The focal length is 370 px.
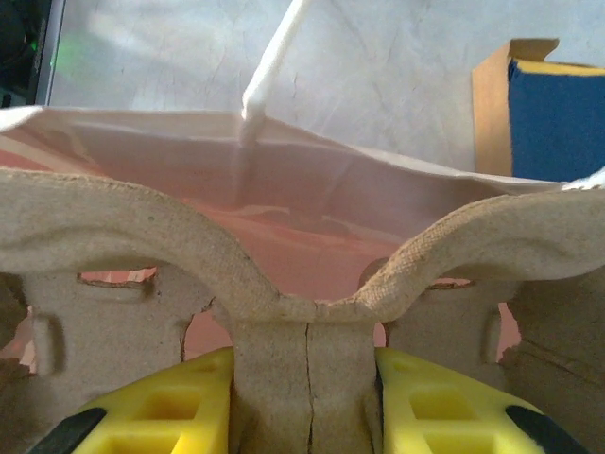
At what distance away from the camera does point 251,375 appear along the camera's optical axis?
0.072 meters

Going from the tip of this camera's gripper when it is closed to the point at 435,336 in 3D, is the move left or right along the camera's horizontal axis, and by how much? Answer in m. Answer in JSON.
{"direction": "right", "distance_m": 0.036}

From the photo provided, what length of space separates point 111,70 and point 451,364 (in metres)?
0.357

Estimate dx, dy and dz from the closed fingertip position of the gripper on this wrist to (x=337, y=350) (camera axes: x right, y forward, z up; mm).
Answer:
(6, -20, 11)

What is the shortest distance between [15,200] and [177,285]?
1.47 inches

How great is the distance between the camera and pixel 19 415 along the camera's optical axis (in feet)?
0.314

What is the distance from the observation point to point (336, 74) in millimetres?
367

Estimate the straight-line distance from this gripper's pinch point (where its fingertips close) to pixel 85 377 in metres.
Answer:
0.056

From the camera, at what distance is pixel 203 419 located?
6.2 centimetres

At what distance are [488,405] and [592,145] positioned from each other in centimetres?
41.7

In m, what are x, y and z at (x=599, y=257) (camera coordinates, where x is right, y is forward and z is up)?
(0.068, 0.083, -0.007)

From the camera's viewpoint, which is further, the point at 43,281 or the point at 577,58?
the point at 577,58

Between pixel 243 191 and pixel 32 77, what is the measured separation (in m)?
0.223

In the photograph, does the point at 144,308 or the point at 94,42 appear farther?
the point at 94,42

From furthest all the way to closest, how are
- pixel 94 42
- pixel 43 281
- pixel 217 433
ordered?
pixel 94 42 > pixel 43 281 > pixel 217 433

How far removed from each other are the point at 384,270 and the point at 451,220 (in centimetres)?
1.6

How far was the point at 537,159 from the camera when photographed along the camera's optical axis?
35.2 cm

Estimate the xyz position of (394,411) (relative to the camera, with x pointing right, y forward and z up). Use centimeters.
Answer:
(1.7, 6.4, -3.2)

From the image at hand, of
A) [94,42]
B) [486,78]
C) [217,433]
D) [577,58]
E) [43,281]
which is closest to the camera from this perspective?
[217,433]

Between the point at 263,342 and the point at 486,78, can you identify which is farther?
the point at 486,78

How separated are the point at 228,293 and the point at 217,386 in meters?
0.020

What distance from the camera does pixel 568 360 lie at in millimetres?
111

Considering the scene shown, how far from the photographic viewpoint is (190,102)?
33.9 centimetres

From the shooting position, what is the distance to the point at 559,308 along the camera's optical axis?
11.2cm

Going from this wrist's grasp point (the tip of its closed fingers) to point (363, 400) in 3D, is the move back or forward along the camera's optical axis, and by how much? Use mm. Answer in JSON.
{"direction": "back", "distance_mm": 19}

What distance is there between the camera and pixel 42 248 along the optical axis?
7.2 cm

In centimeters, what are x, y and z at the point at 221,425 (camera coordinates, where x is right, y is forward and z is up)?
(-1.3, 6.3, -3.4)
